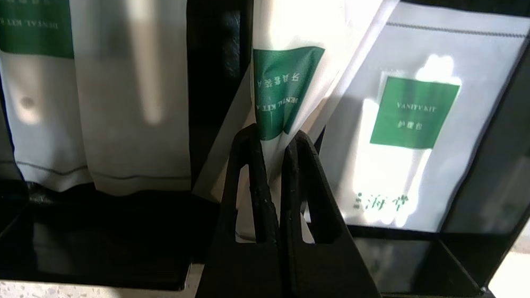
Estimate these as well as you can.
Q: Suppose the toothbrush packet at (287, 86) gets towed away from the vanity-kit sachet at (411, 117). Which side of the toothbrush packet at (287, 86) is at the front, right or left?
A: left
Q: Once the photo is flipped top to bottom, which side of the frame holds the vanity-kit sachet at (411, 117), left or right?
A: right
